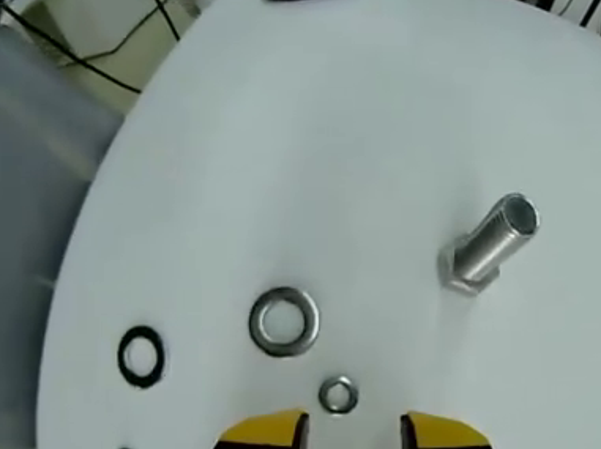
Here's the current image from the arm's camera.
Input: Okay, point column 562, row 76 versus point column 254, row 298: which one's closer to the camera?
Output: point column 254, row 298
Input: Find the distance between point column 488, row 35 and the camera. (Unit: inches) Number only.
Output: 10
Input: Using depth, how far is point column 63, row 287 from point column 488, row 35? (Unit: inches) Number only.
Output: 16
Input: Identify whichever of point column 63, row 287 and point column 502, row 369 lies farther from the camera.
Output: point column 63, row 287
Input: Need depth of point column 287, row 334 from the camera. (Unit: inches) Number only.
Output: 6
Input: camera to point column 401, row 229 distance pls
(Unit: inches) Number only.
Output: 7
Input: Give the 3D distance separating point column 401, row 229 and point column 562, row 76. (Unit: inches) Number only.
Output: 10
